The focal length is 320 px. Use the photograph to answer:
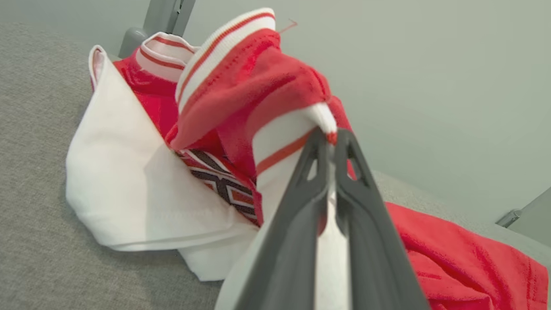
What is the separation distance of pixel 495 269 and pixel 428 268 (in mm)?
84

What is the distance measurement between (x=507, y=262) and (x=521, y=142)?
53.7 cm

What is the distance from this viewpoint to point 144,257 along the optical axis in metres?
0.181

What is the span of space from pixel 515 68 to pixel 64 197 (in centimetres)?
69.5

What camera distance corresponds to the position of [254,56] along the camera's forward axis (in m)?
0.132

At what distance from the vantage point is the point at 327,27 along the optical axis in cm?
53.3

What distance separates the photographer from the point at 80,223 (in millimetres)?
179

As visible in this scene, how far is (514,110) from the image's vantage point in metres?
0.600

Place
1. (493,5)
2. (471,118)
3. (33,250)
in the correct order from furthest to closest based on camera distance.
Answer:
(471,118) > (493,5) > (33,250)

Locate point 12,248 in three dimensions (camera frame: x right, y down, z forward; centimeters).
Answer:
(-11.6, 4.1, 15.9)

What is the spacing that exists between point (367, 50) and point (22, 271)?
1.768 ft

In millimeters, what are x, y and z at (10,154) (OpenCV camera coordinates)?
(-142, -1, 189)

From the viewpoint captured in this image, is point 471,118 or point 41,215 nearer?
point 41,215

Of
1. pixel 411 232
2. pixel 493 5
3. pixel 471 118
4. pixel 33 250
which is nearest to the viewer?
pixel 33 250

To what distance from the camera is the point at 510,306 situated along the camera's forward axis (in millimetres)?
231

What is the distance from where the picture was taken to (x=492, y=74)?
1.824ft

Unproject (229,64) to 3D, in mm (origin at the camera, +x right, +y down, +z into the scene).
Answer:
(-19, -38, 135)

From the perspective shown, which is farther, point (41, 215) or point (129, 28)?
point (129, 28)

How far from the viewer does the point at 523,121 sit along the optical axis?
614 mm

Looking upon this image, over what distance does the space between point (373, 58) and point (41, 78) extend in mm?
484

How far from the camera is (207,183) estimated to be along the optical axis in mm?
194

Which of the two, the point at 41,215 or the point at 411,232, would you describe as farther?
the point at 411,232

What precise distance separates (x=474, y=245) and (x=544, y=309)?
7.4cm
